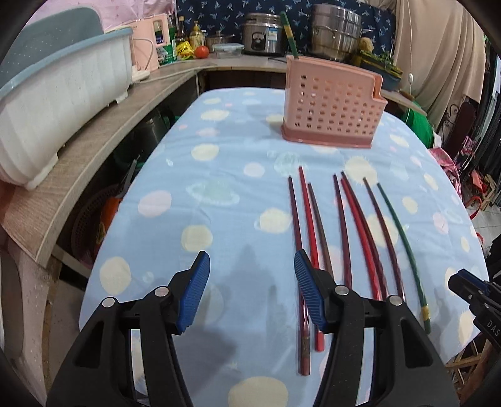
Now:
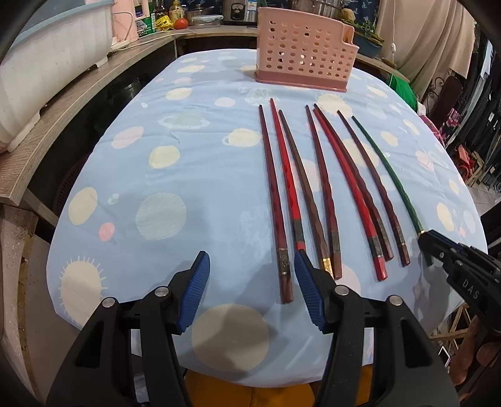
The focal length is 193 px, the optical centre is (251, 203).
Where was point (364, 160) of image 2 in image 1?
[385, 238]
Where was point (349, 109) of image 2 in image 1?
[374, 173]
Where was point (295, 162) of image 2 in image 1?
[322, 248]
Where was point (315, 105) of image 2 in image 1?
[342, 174]
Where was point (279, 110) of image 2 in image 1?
[309, 183]
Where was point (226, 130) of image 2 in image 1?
[257, 210]
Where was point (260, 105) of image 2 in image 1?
[289, 177]
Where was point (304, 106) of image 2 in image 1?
[332, 175]
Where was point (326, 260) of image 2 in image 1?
hidden
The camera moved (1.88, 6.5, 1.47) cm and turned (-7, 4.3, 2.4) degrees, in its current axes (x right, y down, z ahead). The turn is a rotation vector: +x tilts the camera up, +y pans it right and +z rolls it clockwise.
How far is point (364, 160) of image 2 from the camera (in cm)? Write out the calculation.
Match in image 1: (385, 238)
Lens distortion: too large to triangulate
Estimated depth ≈ 20.1 cm
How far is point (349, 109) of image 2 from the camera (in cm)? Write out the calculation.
Match in image 1: (374, 173)
Lens distortion: too large to triangulate
Estimated depth ≈ 26.4 cm
